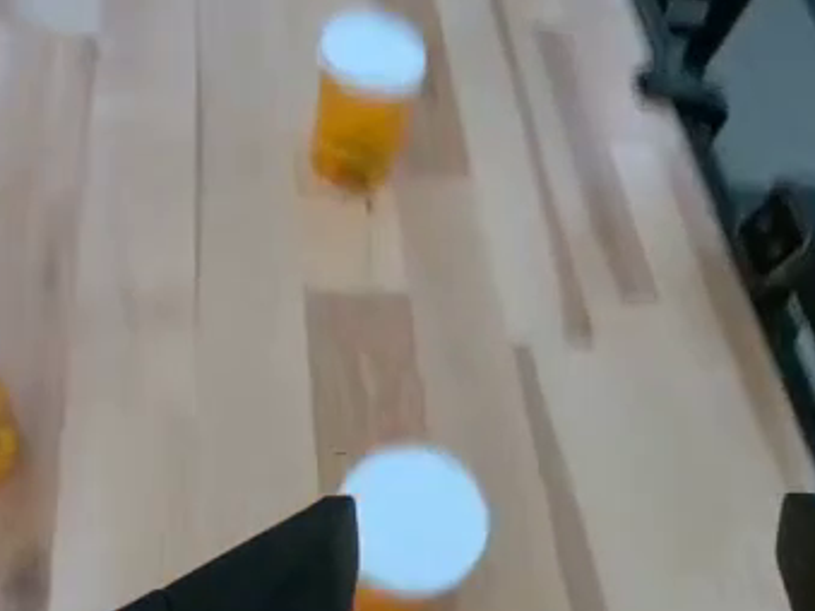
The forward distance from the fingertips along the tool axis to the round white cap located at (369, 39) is 26.1 centimetres.
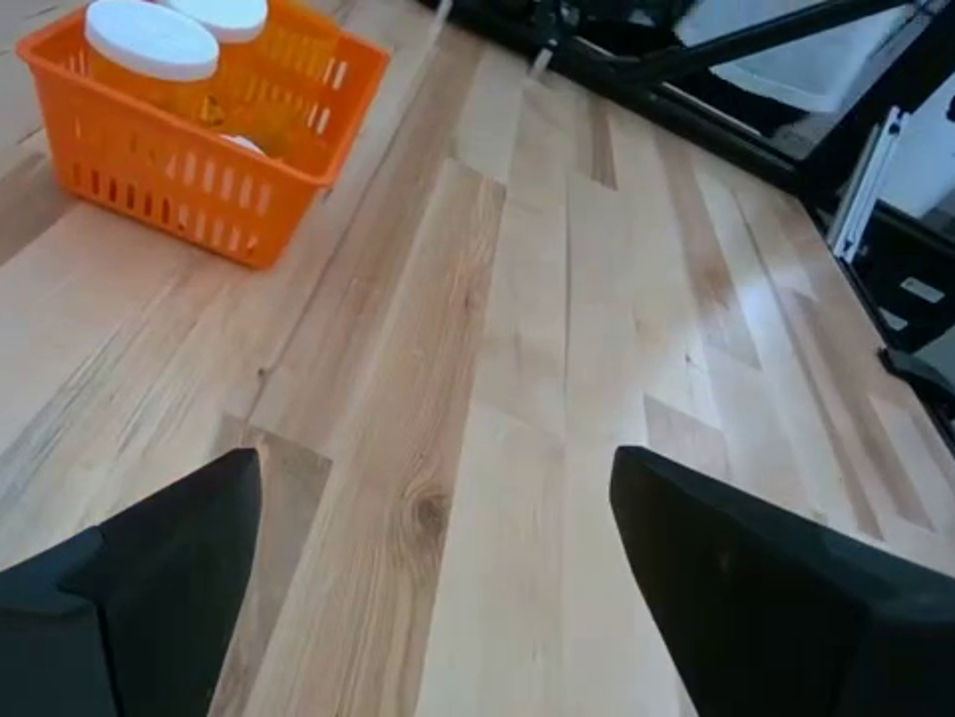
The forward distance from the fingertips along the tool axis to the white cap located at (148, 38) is 14.5 centimetres.
